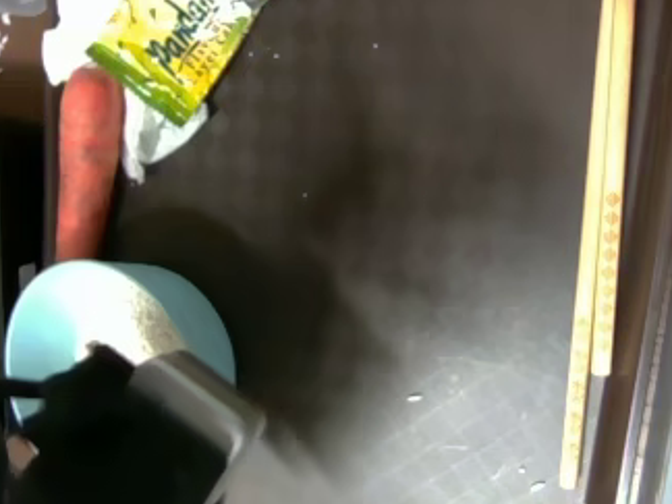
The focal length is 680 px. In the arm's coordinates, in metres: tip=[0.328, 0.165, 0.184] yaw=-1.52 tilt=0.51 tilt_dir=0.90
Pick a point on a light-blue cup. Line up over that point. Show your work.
Light-blue cup: pixel (38, 343)
Where the gripper would land: (545, 258)
Error right in the image: about -0.223 m
Error up in the image: about -0.048 m
Image right, in the arm's axes = (cos(yaw), sin(yaw)) = (cos(-1.52), sin(-1.52)) = (0.051, -0.999)
Image up, in the arm's axes = (-sin(yaw), cos(yaw)) = (0.999, 0.051)
Move = error right * image right + error up * image up = -0.223 * (0.051, -0.999) + (-0.048) * (0.999, 0.051) = (-0.059, 0.220) m
New position = tip + move = (0.328, 0.165) + (-0.059, 0.220) = (0.269, 0.385) m
Distance to move = sqrt((-0.059)^2 + 0.220^2) = 0.228 m
Lined up before the move (within 0.02 m)? 0.228 >= 0.02, so no
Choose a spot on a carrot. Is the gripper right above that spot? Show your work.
Carrot: pixel (94, 92)
Where the gripper would land: (545, 258)
Error right in the image: about -0.209 m
Error up in the image: about 0.070 m
Image right, in the arm's axes = (cos(yaw), sin(yaw)) = (cos(-1.52), sin(-1.52)) = (0.051, -0.999)
Image up, in the arm's axes = (-sin(yaw), cos(yaw)) = (0.999, 0.051)
Move = error right * image right + error up * image up = -0.209 * (0.051, -0.999) + 0.070 * (0.999, 0.051) = (0.059, 0.212) m
New position = tip + move = (0.328, 0.165) + (0.059, 0.212) = (0.387, 0.377) m
Distance to move = sqrt(0.059^2 + 0.212^2) = 0.220 m
Lined up (within 0.02 m)? 0.220 >= 0.02, so no
